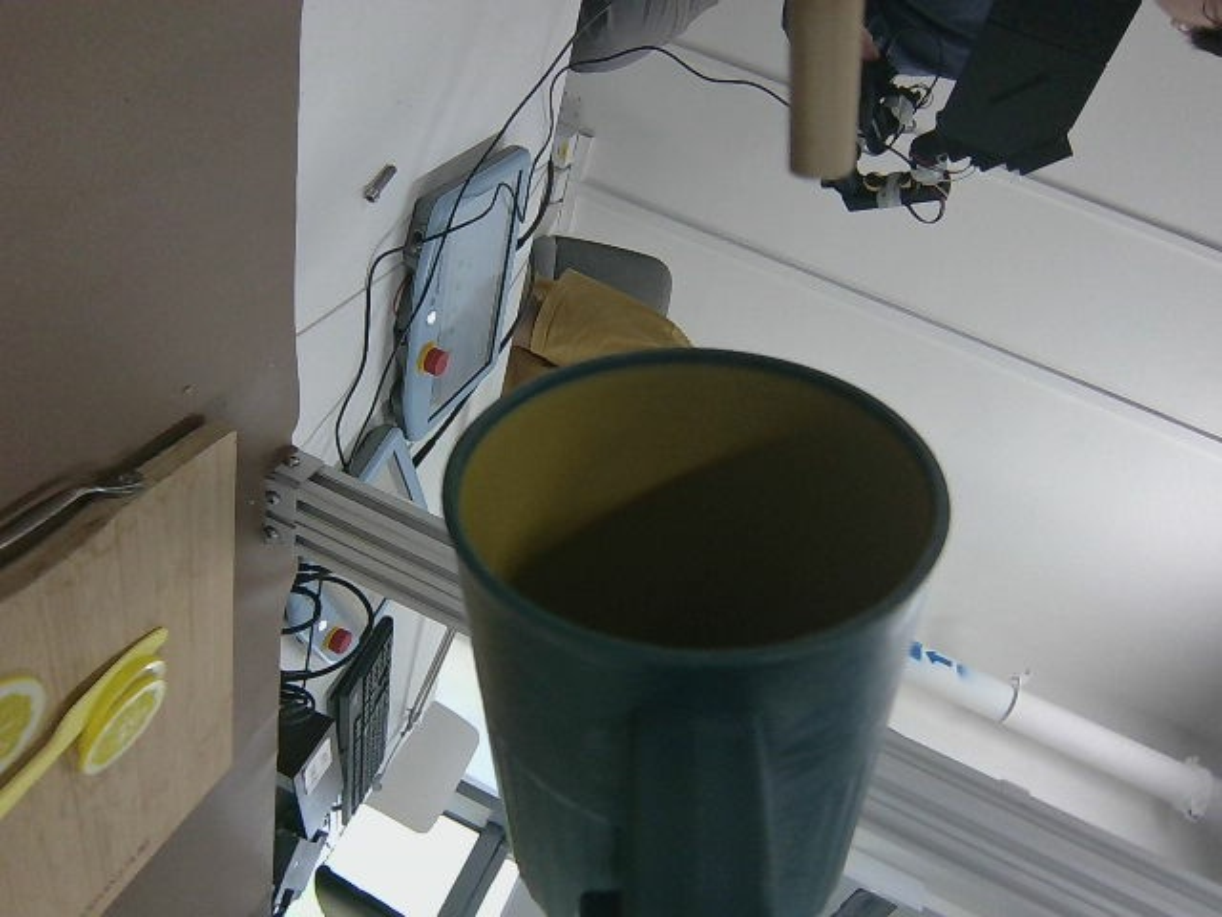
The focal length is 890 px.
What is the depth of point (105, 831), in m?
0.58
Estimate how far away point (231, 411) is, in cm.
55.3
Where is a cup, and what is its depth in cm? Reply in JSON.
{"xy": [676, 744], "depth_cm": 10.8}
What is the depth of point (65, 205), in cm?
35.4
